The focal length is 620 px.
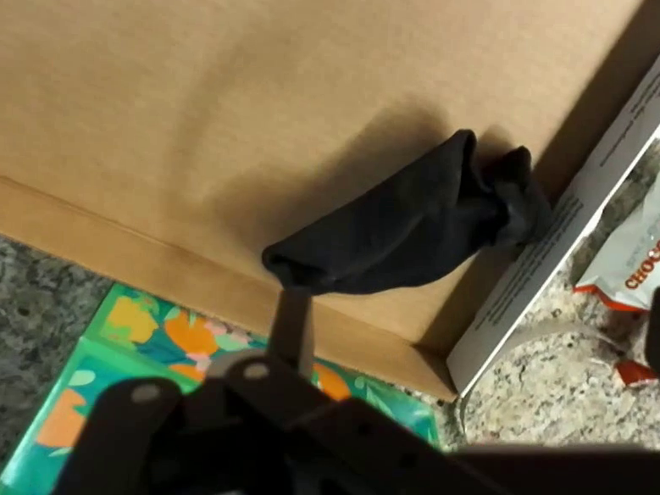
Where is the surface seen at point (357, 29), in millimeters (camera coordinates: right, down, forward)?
(14, -110, 314)

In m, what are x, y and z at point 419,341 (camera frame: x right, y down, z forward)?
(0.058, 0.060, 0.393)

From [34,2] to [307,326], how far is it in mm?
260

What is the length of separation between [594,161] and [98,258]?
0.27 metres

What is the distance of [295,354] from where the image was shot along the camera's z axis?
126 mm

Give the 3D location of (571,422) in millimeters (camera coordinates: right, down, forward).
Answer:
(171, 124, 429)

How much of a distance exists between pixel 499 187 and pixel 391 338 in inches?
4.67

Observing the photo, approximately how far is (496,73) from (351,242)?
117 millimetres

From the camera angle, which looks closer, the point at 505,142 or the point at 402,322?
the point at 505,142

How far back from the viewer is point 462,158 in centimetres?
31.5

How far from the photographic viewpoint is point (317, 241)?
1.062 feet

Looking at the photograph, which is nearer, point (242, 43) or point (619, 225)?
point (242, 43)

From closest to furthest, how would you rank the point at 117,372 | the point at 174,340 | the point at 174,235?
the point at 117,372, the point at 174,340, the point at 174,235

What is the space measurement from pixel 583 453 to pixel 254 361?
0.06 m

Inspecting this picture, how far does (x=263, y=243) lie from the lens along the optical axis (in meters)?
0.36

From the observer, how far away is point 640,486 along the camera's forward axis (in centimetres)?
8.6

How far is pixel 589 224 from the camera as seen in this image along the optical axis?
0.32 meters

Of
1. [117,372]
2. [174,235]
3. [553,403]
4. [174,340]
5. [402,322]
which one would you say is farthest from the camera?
[553,403]

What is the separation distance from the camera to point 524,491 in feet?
0.28

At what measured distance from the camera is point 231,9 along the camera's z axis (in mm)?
311

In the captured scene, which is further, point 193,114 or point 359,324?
point 359,324

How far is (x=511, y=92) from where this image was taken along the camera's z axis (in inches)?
12.85
